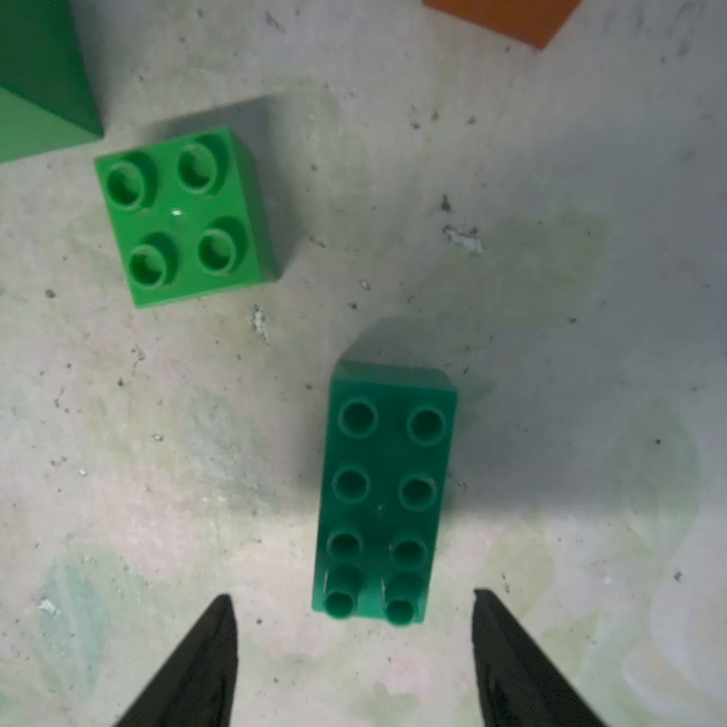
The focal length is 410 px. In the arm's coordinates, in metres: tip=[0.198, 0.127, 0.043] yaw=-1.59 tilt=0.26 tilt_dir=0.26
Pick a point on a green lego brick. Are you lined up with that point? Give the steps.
Green lego brick: pixel (183, 195)
Spot straight below the gripper: (350, 572)
Offset right in the picture ≈ -0.039 m
Offset up in the picture ≈ 0.086 m
Picture right, in the arm's axes = (cos(yaw), sin(yaw)) = (cos(-1.59), sin(-1.59)) = (-0.019, -1.000)
Picture up, in the arm's axes = (-sin(yaw), cos(yaw)) = (1.000, -0.019)
Move = offset right × picture right + offset up × picture up = -0.039 × (-0.019, -1.000) + 0.086 × (1.000, -0.019) = (0.087, 0.037) m
Goal = tip + move = (0.198, 0.127) + (0.087, 0.037) = (0.285, 0.164) m
Length of the move = √(0.087² + 0.037²) = 0.095 m
Lined up (within 0.02 m)? 0.095 ≥ 0.02, so no
